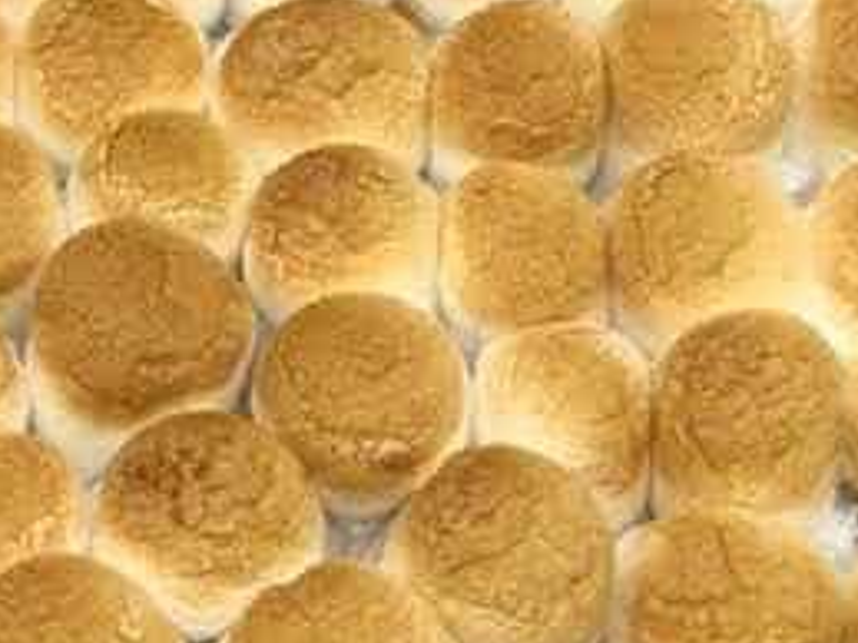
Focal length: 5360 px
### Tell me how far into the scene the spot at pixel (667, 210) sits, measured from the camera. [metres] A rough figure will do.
around 0.59 m

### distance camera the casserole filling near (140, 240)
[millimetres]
around 583 mm

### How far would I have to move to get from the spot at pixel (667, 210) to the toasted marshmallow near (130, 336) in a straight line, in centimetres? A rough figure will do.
around 6 cm

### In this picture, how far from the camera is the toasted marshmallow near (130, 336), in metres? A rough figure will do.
around 0.58 m

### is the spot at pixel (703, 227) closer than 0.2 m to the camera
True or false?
false

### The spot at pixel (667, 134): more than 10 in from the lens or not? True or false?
true

